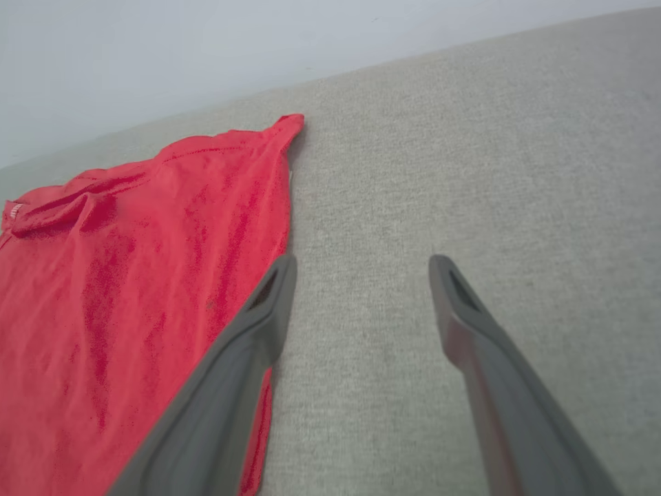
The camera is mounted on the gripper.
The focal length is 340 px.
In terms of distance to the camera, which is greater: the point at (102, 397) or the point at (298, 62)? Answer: The point at (298, 62) is the farther one.
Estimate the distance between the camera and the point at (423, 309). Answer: Its depth is about 0.174 metres.
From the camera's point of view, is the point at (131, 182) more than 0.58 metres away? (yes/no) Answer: No
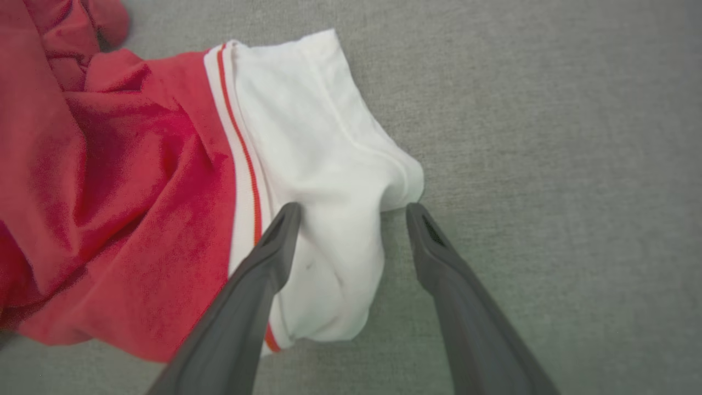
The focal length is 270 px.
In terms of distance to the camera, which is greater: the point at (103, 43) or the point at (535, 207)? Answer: The point at (103, 43) is the farther one.
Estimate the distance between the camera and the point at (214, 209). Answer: Its depth is about 0.119 metres.
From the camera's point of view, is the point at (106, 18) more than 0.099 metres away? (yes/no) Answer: Yes
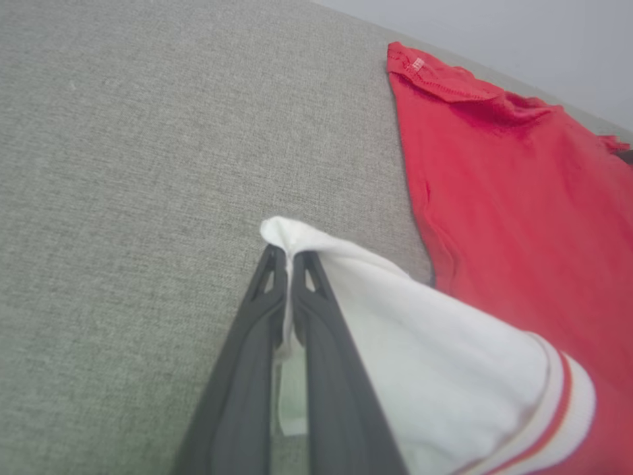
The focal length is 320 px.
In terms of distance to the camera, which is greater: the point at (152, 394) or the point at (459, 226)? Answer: The point at (459, 226) is the farther one.
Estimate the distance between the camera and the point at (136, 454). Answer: Its depth is about 0.106 metres.
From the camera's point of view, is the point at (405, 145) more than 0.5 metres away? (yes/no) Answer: No
